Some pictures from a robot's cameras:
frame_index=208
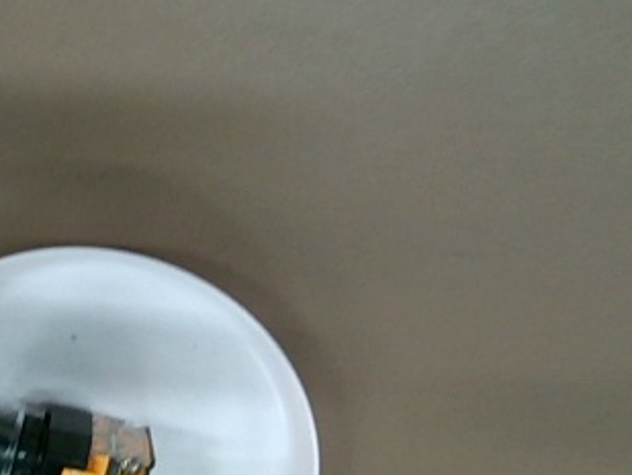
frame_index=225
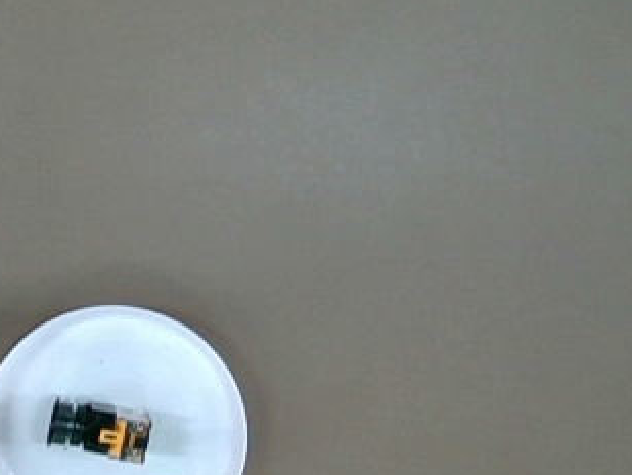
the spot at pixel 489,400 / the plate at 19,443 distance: 33.4 cm
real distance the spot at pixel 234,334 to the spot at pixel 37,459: 16.4 cm
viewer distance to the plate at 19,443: 52.8 cm
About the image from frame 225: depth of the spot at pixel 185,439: 54.5 cm
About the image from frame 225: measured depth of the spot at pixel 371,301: 56.2 cm
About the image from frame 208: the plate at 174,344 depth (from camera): 31.0 cm
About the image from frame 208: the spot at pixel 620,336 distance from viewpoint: 33.1 cm
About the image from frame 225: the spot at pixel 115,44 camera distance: 52.9 cm
